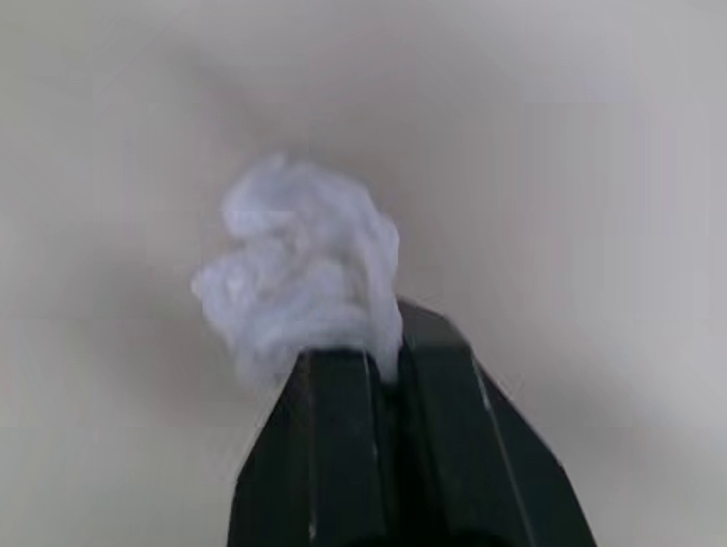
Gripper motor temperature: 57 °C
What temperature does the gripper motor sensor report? 57 °C
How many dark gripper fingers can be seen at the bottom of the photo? two
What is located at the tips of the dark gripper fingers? a crumpled white wad
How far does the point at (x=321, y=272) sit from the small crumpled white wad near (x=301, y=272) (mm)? 3 millimeters
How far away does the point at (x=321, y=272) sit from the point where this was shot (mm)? 86 millimeters
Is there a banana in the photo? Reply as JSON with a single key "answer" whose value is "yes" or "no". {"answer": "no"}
